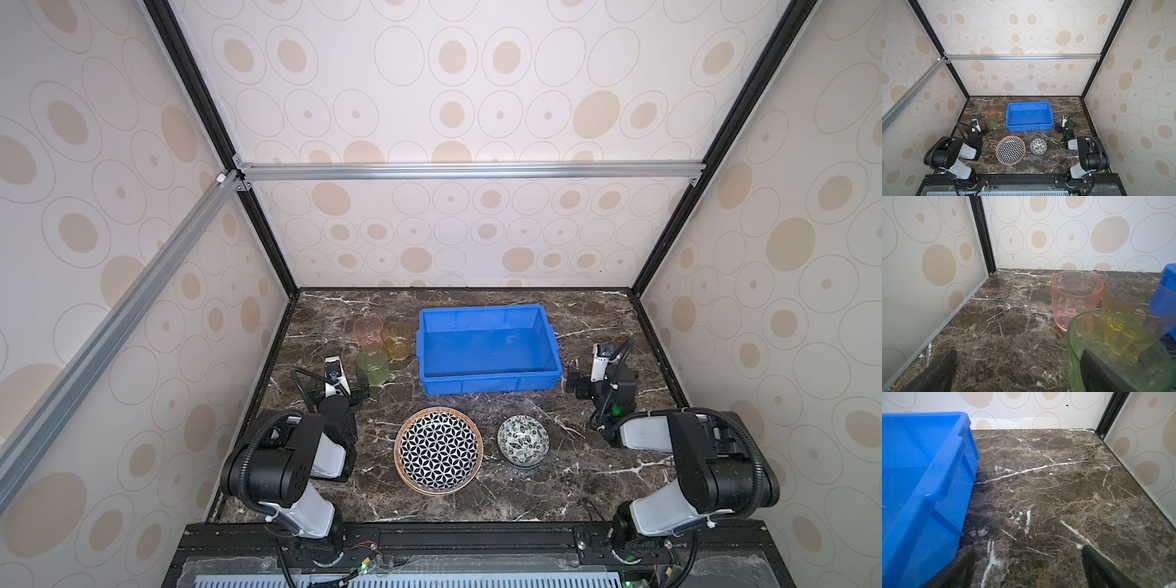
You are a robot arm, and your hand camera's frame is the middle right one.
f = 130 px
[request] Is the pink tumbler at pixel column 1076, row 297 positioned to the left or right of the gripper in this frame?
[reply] right
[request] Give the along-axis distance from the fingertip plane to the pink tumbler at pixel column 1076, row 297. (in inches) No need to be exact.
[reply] 4 inches
